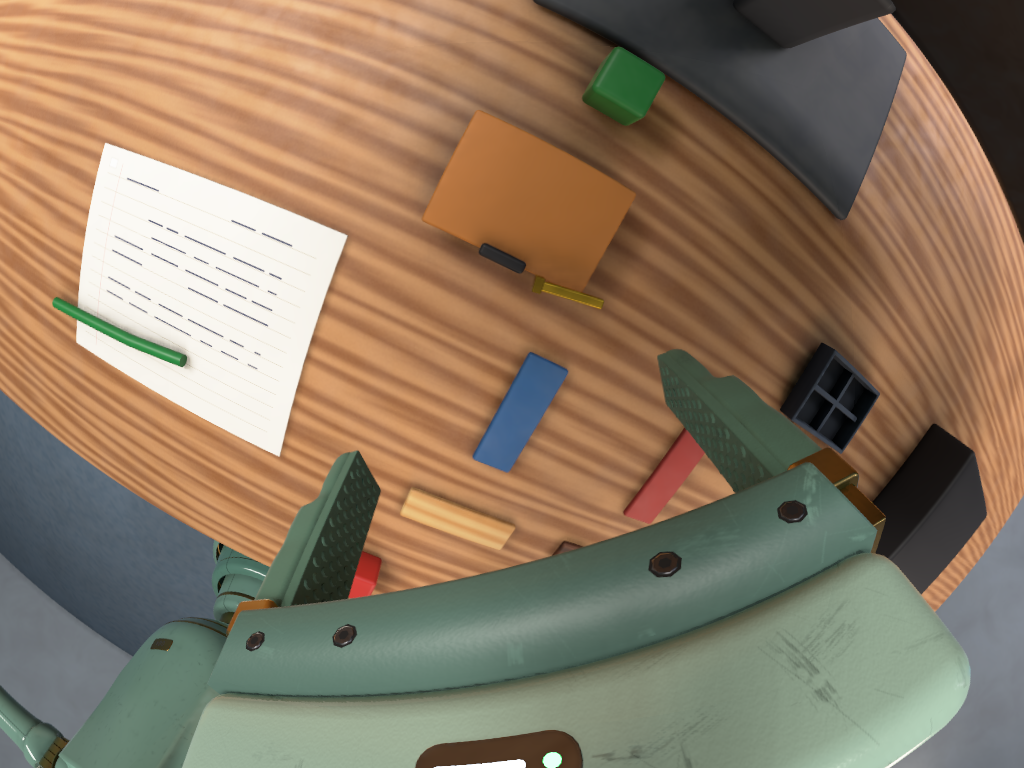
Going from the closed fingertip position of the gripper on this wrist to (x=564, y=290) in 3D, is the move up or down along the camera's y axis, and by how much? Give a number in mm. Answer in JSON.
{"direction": "up", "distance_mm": 82}

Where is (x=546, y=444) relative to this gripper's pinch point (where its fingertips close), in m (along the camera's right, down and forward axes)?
(0.034, 0.043, 0.266)

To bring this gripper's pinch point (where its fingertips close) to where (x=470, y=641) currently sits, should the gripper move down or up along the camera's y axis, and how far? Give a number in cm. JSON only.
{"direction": "down", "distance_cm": 2.0}

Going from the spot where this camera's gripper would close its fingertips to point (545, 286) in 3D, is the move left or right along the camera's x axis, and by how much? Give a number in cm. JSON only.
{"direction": "right", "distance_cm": 2.4}

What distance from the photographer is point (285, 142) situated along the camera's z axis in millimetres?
294

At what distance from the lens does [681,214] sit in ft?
1.104

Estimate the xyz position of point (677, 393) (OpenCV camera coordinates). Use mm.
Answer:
(52, 3, 130)

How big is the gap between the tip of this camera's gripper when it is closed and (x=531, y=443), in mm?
269

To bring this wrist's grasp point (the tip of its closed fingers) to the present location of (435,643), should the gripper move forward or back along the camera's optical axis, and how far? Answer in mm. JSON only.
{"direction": "back", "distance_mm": 98}

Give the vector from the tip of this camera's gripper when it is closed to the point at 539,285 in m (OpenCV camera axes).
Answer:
(0.020, -0.085, 0.150)

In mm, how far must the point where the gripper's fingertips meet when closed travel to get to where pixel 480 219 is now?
198

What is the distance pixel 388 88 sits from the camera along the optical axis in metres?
0.284

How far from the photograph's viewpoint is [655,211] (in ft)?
1.099

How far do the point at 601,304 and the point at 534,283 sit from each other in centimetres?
5.2

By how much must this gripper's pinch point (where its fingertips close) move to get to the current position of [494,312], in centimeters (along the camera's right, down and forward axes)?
(-1.4, -7.6, 21.3)

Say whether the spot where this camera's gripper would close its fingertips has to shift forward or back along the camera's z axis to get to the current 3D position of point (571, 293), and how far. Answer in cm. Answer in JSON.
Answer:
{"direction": "forward", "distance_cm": 15.4}

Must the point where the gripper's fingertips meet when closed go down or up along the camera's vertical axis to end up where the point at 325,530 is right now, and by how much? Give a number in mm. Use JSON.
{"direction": "down", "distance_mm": 27}

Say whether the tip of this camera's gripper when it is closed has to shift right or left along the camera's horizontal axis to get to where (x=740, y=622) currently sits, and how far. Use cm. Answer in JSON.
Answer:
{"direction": "right", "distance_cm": 2.8}
